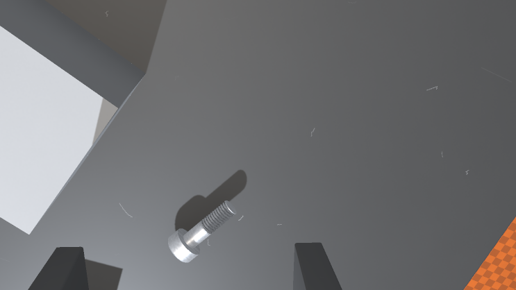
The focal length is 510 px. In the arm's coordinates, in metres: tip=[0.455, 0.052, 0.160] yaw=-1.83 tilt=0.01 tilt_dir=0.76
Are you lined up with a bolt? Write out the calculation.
Bolt: pixel (192, 238)
Spot straight below the gripper: (202, 181)
Gap right in the picture: about -0.005 m
Gap up in the picture: about -0.024 m
Picture right, in the arm's axes = (cos(yaw), sin(yaw)) = (cos(-1.83), sin(-1.83)) = (-0.256, -0.967)
Picture up, in the arm's axes = (-sin(yaw), cos(yaw)) = (0.967, -0.256)
Move = gap right * picture right + gap up * picture up = -0.005 * (-0.256, -0.967) + (-0.024) * (0.967, -0.256) = (-0.022, 0.011) m
Target = tip + move = (0.455, 0.052) + (-0.022, 0.011) = (0.433, 0.063) m
Length of the move = sqrt((-0.022)^2 + 0.011^2) = 0.025 m
Lined up (within 0.02 m)? 0.025 >= 0.02, so no
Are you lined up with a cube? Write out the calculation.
Cube: pixel (21, 101)
Spot straight below the gripper: (202, 181)
Gap right in the picture: about -0.053 m
Gap up in the picture: about 0.053 m
Picture right, in the arm's axes = (cos(yaw), sin(yaw)) = (cos(-1.83), sin(-1.83)) = (-0.256, -0.967)
Picture up, in the arm's axes = (-sin(yaw), cos(yaw)) = (0.967, -0.256)
Move = gap right * picture right + gap up * picture up = -0.053 * (-0.256, -0.967) + 0.053 * (0.967, -0.256) = (0.065, 0.038) m
Target = tip + move = (0.455, 0.052) + (0.065, 0.038) = (0.520, 0.090) m
Length of the move = sqrt(0.065^2 + 0.038^2) = 0.075 m
Lined up (within 0.02 m)? 0.075 >= 0.02, so no
